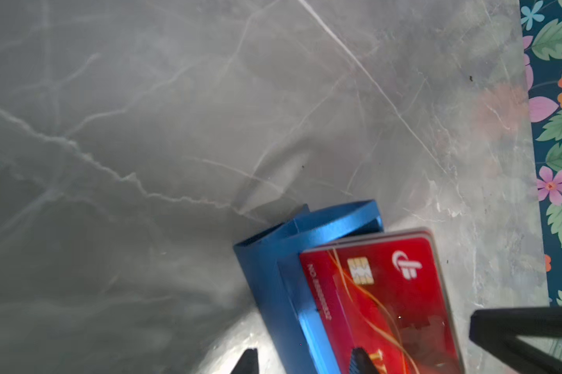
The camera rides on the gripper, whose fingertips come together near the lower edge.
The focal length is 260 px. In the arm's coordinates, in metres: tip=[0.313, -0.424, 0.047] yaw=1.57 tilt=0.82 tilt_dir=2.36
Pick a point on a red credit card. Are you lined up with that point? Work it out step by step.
Red credit card: pixel (374, 277)
Going straight down, the gripper lands at: (276, 345)
Error right in the image: about 0.022 m
Error up in the image: about 0.028 m
Image right, in the arm's axes = (cos(yaw), sin(yaw)) = (cos(1.57), sin(1.57)) = (0.001, 1.000)
Image up, in the arm's axes = (-sin(yaw), cos(yaw)) = (-1.000, 0.001)
Move = error right * image right + error up * image up = 0.022 * (0.001, 1.000) + 0.028 * (-1.000, 0.001) = (-0.028, 0.022) m
Target = tip + move = (0.313, -0.424) + (-0.028, 0.022) = (0.285, -0.402) m
Distance to move = sqrt((-0.028)^2 + 0.022^2) = 0.036 m
Lined up (within 0.02 m)? 0.036 >= 0.02, so no
